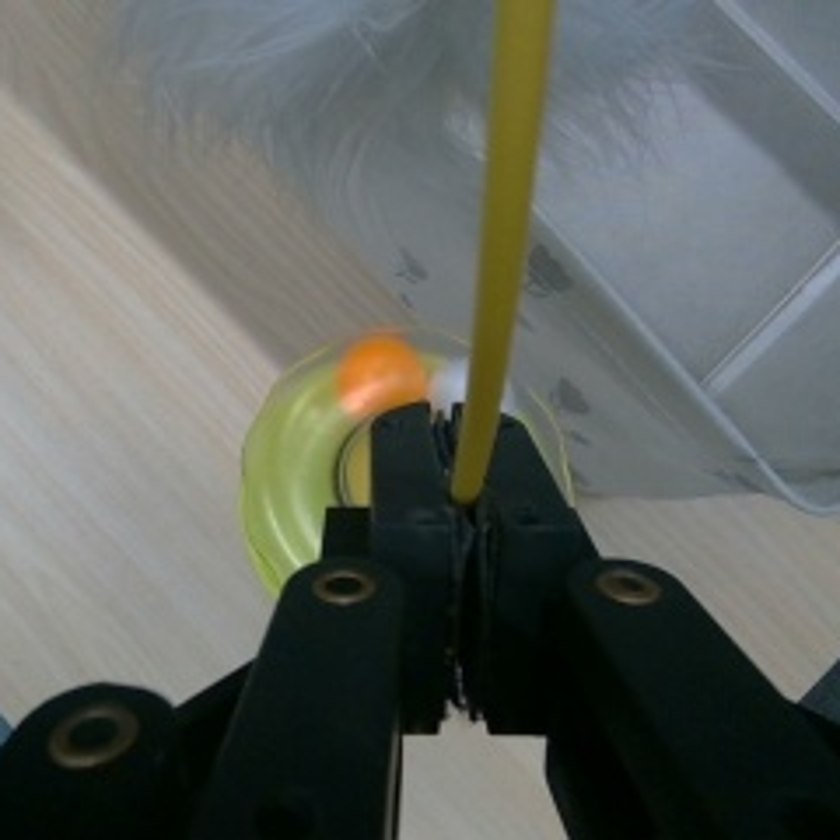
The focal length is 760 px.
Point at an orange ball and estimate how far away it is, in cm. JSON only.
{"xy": [383, 372], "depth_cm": 16.5}
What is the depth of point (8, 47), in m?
0.448
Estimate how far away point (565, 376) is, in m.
0.305
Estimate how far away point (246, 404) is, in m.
0.431
